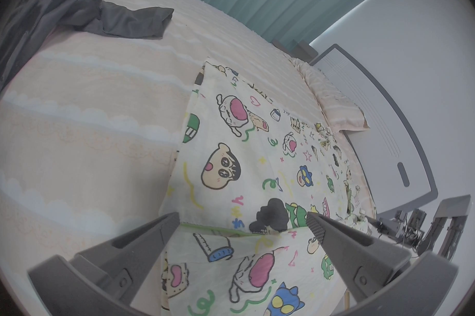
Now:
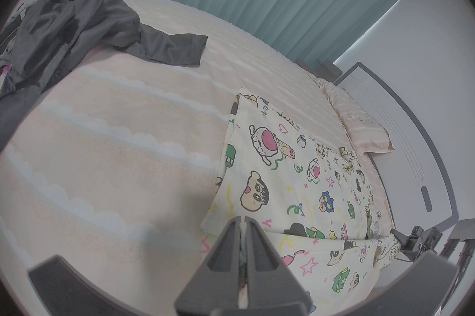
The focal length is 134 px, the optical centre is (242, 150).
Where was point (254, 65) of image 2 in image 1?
[225, 40]
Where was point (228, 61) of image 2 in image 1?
[196, 34]
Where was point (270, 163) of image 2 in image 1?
[240, 135]
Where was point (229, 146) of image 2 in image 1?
[191, 115]
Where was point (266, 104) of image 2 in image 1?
[235, 75]
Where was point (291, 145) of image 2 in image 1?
[264, 118]
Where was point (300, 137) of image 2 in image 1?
[274, 111]
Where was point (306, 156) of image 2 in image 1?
[281, 130]
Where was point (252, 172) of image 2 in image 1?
[220, 144]
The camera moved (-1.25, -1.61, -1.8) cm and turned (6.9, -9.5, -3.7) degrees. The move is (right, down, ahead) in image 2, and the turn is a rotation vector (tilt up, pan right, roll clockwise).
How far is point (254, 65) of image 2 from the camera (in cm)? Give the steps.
Same point in image 1: (225, 40)
Lens distortion: too large to triangulate
Depth by eye ≈ 37.6 cm
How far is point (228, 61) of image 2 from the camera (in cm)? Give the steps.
Same point in image 1: (196, 34)
Lens distortion: too large to triangulate
Depth by eye ≈ 30.1 cm
